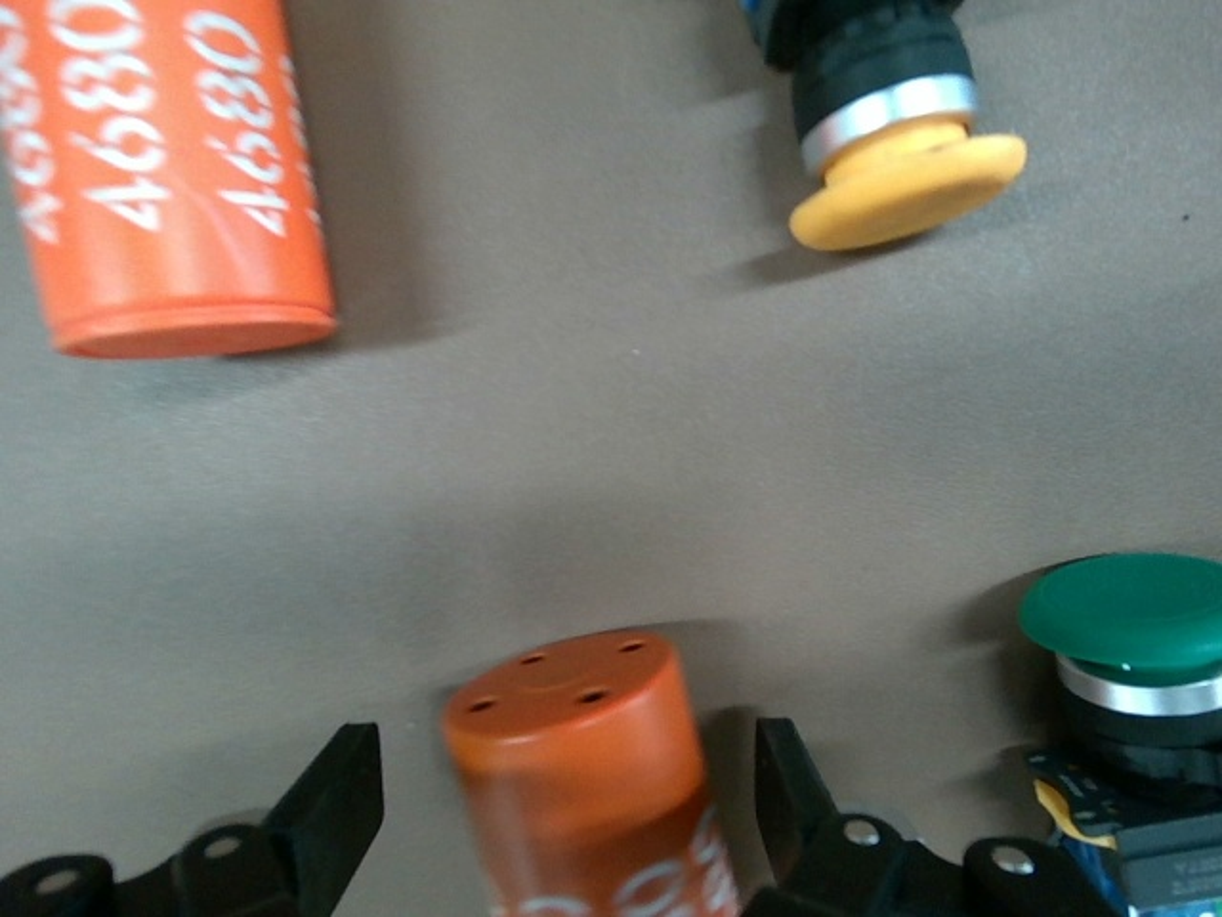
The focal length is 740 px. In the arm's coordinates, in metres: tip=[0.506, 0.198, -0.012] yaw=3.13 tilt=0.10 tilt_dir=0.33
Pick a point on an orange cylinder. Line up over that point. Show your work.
Orange cylinder: pixel (575, 744)
Spot straight below the gripper: (570, 746)
Offset right in the image ~ 0.008 m
Offset up in the image ~ 0.022 m
Image right, in the arm's axes = (cos(yaw), sin(yaw)) = (cos(3.13), sin(3.13)) = (-1.000, 0.012)
Image up, in the arm's axes = (-sin(yaw), cos(yaw)) = (-0.012, -1.000)
Move = offset right * image right + offset up * image up = 0.008 * (-1.000, 0.012) + 0.022 * (-0.012, -1.000) = (-0.008, -0.022) m
Target = tip + move = (0.506, 0.198) + (-0.008, -0.022) = (0.498, 0.176) m
Length of the move = sqrt((-0.008)**2 + (-0.022)**2) = 0.023 m
Lined up before the move (within 0.02 m)? 0.023 >= 0.02, so no
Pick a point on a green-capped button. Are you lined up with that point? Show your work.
Green-capped button: pixel (1131, 612)
Spot straight below the gripper: (570, 746)
Offset right in the image ~ 0.105 m
Offset up in the image ~ 0.039 m
Image right, in the arm's axes = (cos(yaw), sin(yaw)) = (cos(3.13), sin(3.13)) = (-1.000, 0.012)
Image up, in the arm's axes = (-sin(yaw), cos(yaw)) = (-0.012, -1.000)
Move = offset right * image right + offset up * image up = 0.105 * (-1.000, 0.012) + 0.039 * (-0.012, -1.000) = (-0.105, -0.038) m
Target = tip + move = (0.506, 0.198) + (-0.105, -0.038) = (0.401, 0.160) m
Length of the move = sqrt((-0.105)**2 + (-0.038)**2) = 0.112 m
Lined up (within 0.02 m)? 0.112 >= 0.02, so no
